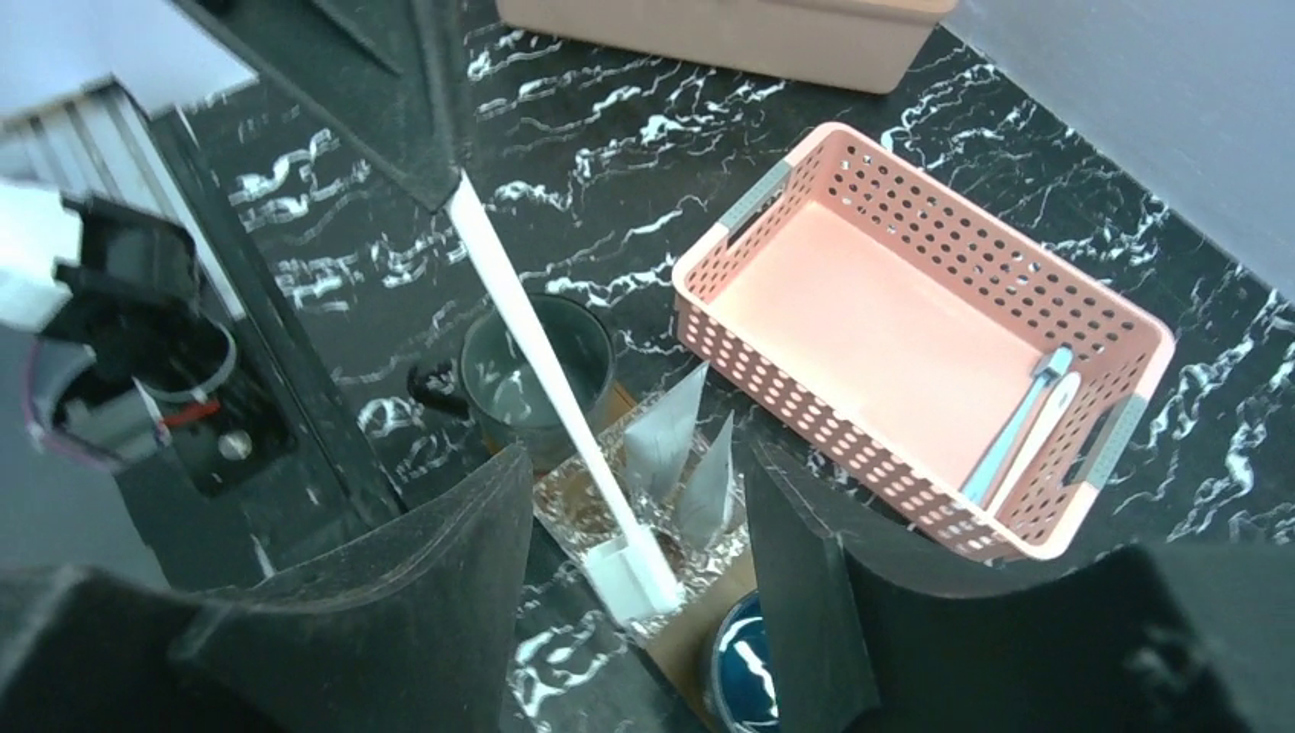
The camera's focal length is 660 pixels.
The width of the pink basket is 29.5 cm.
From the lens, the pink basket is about 54.2 cm away.
